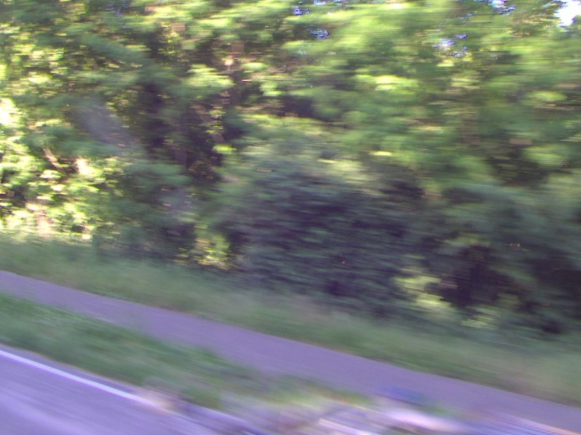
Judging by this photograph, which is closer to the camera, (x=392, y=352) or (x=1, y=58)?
(x=392, y=352)

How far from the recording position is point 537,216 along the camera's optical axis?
1023cm

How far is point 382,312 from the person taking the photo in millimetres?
10468

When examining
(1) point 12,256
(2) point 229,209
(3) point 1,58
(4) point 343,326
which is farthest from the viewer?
(3) point 1,58

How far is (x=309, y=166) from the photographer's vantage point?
10.1 meters

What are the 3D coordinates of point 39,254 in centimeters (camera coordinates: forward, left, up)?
(1240, 482, -68)

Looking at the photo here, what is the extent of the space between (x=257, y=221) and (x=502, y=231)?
371cm

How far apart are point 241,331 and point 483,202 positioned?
13.5 ft

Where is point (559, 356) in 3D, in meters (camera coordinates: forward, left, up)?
(8.71, -3.47, -1.73)

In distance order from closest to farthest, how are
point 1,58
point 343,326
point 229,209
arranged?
point 343,326, point 229,209, point 1,58

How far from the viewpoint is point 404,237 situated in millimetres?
10586

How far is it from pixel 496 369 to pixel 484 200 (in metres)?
2.70

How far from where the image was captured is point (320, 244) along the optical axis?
33.8 feet

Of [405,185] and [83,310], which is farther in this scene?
[405,185]

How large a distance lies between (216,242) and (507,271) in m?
5.30

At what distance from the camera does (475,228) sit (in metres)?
10.4

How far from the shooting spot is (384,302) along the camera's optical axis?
1020 cm

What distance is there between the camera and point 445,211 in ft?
39.0

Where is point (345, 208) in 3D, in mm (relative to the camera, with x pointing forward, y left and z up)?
(10071, -834, 130)

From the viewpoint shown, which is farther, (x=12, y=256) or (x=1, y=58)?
(x=1, y=58)

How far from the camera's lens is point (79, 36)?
12.3m

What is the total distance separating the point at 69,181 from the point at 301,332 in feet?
37.2

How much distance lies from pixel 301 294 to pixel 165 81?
522 cm
